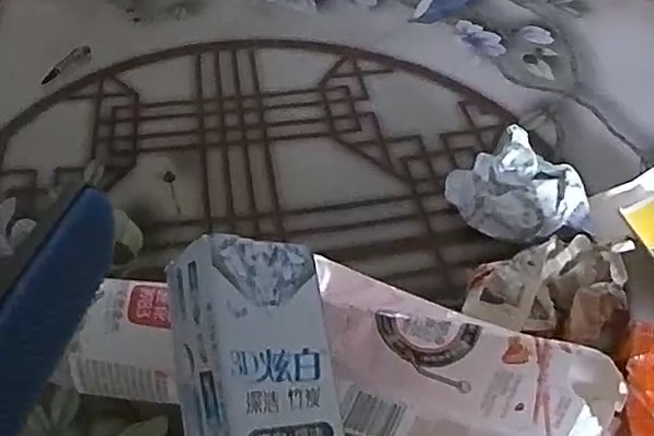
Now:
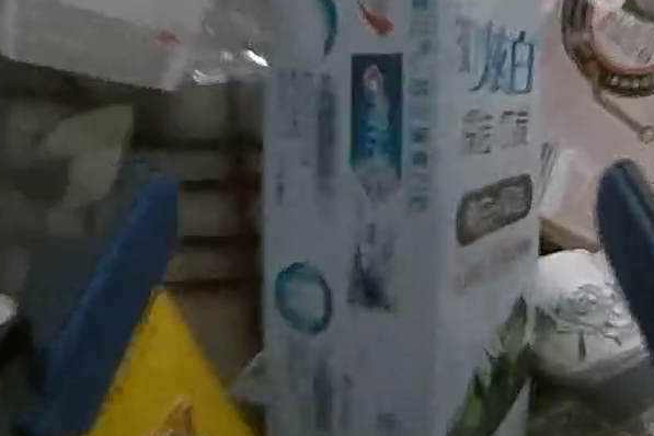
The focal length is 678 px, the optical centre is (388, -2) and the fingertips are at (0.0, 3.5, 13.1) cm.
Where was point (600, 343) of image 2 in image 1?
out of view
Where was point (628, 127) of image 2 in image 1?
[449, 385]
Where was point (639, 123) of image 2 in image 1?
[454, 381]
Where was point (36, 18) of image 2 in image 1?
[88, 370]
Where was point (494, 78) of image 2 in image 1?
[277, 375]
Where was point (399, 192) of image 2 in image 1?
[221, 432]
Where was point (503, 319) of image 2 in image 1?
out of view
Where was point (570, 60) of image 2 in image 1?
[392, 352]
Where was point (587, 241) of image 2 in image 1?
out of view
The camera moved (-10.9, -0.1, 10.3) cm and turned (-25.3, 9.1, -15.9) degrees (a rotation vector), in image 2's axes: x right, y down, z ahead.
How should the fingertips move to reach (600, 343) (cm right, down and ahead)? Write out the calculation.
In image 1: out of view, so can't triangulate
Depth ≈ 12.4 cm
Right of the camera ≈ 4.5 cm
Down from the camera ≈ 7.3 cm
From the fingertips = (right, down, depth) - fingertips = (4.5, 7.3, 12.4) - (0.0, 3.5, 13.1) = (4.5, 3.8, -0.7) cm
Between the fingers? no
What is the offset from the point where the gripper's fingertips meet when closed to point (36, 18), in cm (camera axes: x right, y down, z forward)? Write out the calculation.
In image 1: (88, 370)
Lens distortion: too large to triangulate
Depth ≈ 14.6 cm
Right of the camera ≈ -8.4 cm
Down from the camera ≈ 0.5 cm
From the fingertips = (right, down, depth) - fingertips = (-8.4, 0.5, 14.6) - (0.0, 3.5, 13.1) = (-8.4, -3.0, 1.5) cm
Between the fingers? no
